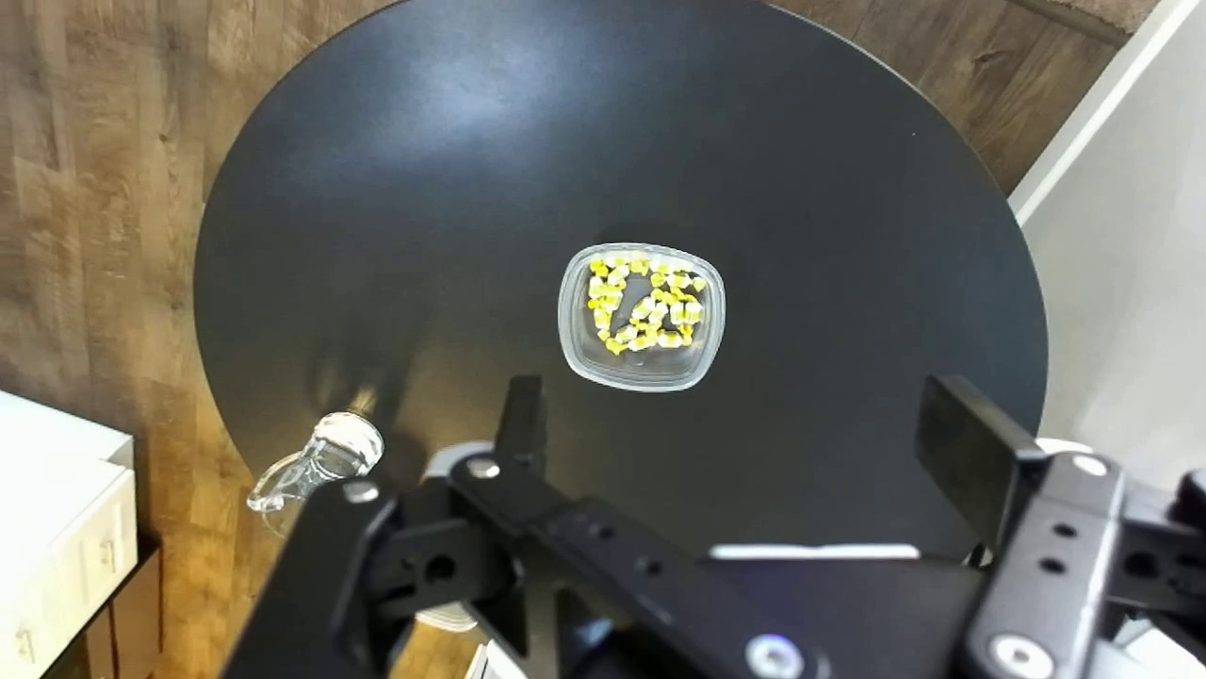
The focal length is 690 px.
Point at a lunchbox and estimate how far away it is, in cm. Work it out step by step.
Position in the image: (641, 380)
Edge pixels: (557, 311), (725, 324)
Apparent span = √((725 - 557)² + (324 - 311)²) = 169 px
Physical span ≈ 17.8 cm
Distance from the camera = focal length · physical span / apparent span = 690 · 17.8 / 169 = 72.7 cm
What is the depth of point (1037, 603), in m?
0.077
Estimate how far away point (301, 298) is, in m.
0.822
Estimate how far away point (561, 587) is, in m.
0.093
